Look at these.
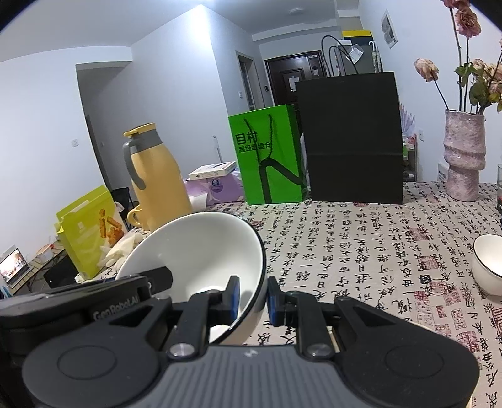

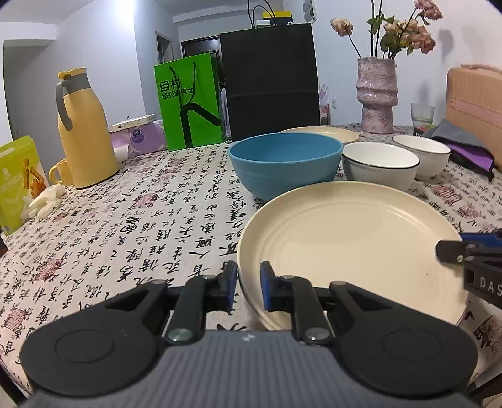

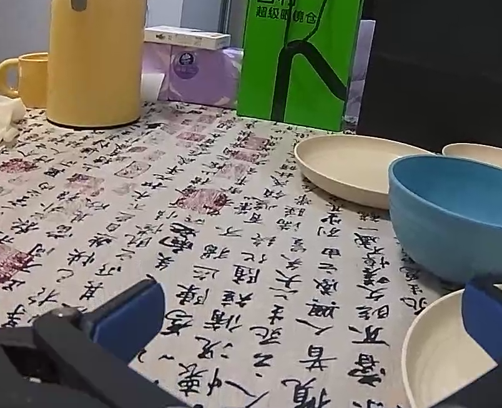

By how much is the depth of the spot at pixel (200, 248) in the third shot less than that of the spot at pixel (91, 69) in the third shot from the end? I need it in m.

2.10 meters

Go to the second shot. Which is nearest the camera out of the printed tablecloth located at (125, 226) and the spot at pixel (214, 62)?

the printed tablecloth located at (125, 226)

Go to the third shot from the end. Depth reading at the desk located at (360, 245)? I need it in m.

approx. 0.42 meters

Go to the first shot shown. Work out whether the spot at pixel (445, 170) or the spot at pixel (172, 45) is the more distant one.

the spot at pixel (172, 45)

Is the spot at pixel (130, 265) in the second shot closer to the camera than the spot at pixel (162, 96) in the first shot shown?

yes

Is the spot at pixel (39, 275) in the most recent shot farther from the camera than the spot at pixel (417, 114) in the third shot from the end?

no

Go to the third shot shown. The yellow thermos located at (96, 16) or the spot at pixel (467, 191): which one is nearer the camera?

the spot at pixel (467, 191)

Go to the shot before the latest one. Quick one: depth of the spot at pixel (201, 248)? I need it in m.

approx. 0.26 meters

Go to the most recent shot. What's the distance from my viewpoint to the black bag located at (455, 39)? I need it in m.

approx. 0.62 meters

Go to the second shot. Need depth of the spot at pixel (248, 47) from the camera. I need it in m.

approx. 0.54 meters

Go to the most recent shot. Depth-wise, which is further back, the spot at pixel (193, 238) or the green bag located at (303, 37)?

the green bag located at (303, 37)

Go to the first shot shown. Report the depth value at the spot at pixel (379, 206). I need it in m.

approx. 0.54 meters

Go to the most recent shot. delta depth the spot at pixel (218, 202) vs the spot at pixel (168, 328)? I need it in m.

approx. 0.17 meters

